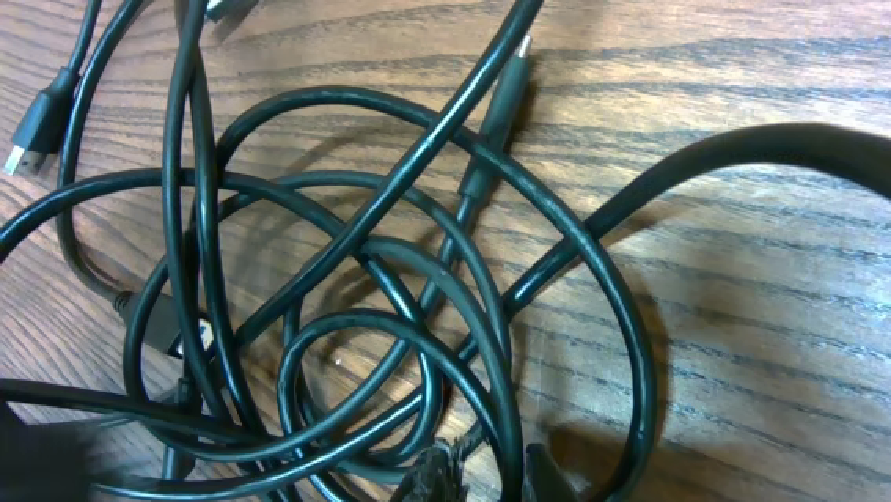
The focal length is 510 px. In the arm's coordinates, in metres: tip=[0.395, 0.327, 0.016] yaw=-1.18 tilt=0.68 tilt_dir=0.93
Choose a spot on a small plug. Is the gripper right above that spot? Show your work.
Small plug: at (40, 131)
Spot straight below the gripper: (505, 463)
Gap right in the picture ≈ -0.214 m
Gap up in the picture ≈ 0.110 m
Picture right, in the arm's axes = (cos(yaw), sin(yaw)) = (cos(-1.18), sin(-1.18)) = (0.381, -0.925)
Picture up, in the arm's axes = (-sin(yaw), cos(yaw)) = (0.925, 0.381)
Move = gap right · picture right + gap up · picture up = -0.214 · (0.381, -0.925) + 0.110 · (0.925, 0.381) = (0.020, 0.240) m
Target = tip + move = (0.395, 0.327) + (0.020, 0.240) = (0.415, 0.567) m
Length of the move = √(0.020² + 0.240²) = 0.241 m
Lined up (within 0.02 m)? 0.241 ≥ 0.02, so no
